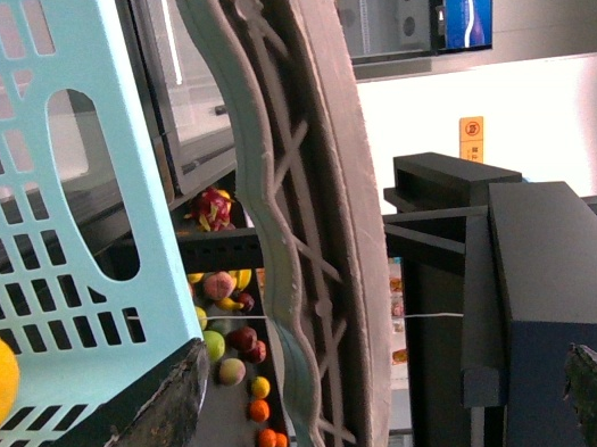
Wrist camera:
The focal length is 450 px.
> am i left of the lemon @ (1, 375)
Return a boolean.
False
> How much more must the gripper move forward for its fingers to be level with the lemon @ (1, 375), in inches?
4.1 inches
